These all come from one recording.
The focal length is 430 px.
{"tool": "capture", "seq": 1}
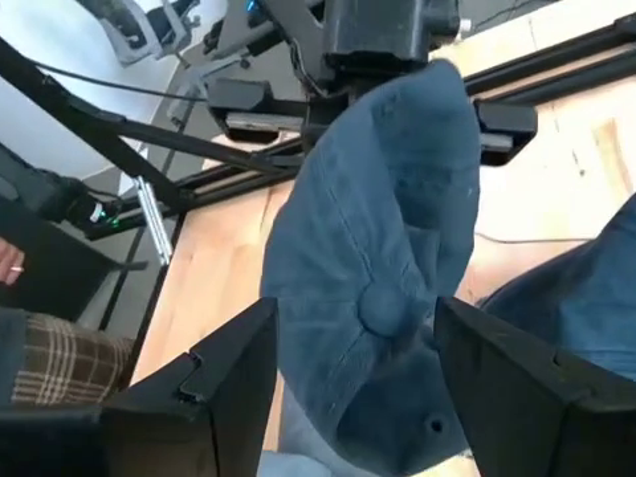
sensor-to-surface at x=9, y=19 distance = 256 centimetres
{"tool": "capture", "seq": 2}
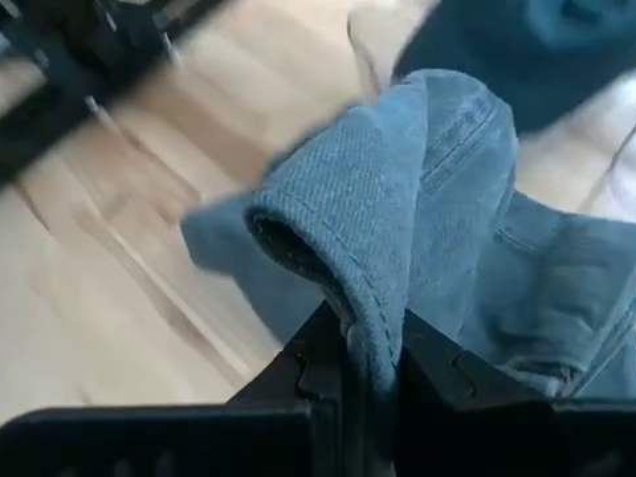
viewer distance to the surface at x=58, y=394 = 37 centimetres
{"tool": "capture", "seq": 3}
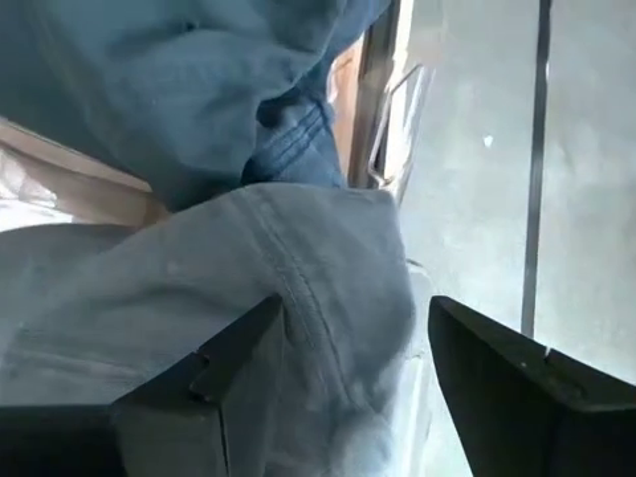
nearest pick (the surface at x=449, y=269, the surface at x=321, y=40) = The surface at x=321, y=40
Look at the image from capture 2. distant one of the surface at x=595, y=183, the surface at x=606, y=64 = The surface at x=595, y=183
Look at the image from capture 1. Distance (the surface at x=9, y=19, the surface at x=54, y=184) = 250 centimetres
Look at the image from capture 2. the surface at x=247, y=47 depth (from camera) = 50 centimetres
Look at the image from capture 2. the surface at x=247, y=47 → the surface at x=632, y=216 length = 43 centimetres
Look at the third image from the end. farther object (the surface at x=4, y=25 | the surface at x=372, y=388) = The surface at x=4, y=25
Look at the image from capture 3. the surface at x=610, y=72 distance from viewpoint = 194 centimetres
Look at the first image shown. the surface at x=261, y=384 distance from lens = 8 centimetres
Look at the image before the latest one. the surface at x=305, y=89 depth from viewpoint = 46 centimetres
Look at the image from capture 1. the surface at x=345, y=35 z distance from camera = 19 centimetres
